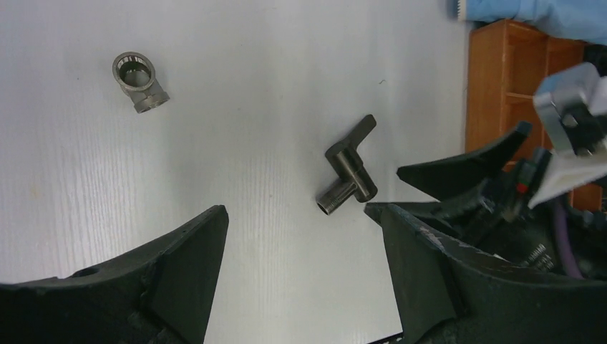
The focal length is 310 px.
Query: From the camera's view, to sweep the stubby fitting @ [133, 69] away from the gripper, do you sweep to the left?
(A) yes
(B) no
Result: A
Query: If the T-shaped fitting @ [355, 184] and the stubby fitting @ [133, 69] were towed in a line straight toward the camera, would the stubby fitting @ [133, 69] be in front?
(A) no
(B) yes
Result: B
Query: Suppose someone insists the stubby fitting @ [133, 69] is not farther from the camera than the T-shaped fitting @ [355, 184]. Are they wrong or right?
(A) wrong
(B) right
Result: B
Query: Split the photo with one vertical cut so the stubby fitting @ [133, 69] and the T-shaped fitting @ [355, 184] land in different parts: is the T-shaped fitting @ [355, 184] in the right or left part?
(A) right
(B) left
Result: A
